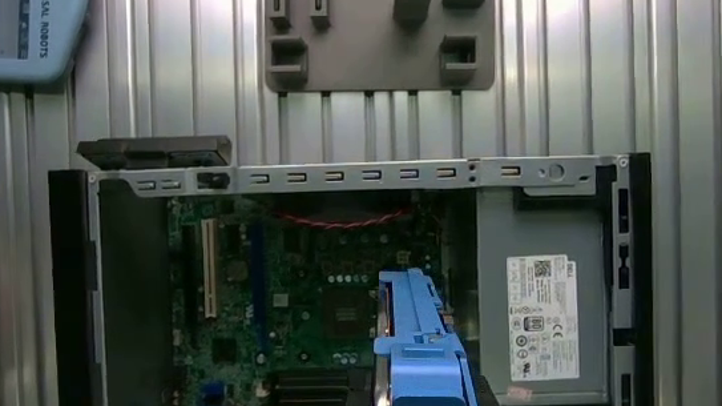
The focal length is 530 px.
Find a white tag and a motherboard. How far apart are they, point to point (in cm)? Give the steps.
White tag: at (543, 282), depth ≈ 32.3 cm
Motherboard: at (274, 286), depth ≈ 46.8 cm
Offset in the image plane ≈ 19.6 cm
Depth offset = 46.8 - 32.3 = 14.5 cm
Total distance = √(offset in the image plane² + depth offset²) = √(19.6² + 14.5²) = 24.4 cm
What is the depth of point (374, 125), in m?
0.48
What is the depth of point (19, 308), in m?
0.49
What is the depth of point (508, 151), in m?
0.48
